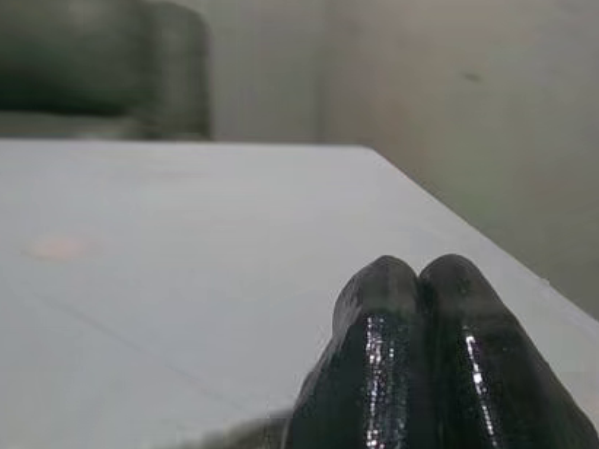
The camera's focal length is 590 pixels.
The distance from the camera to the spot at (595, 360) is 36.5 cm.
Out of the spot at (579, 166) and the spot at (34, 322), closest to the camera is the spot at (34, 322).
The distance of the spot at (40, 445) from the spot at (579, 166) is about 71.5 cm.
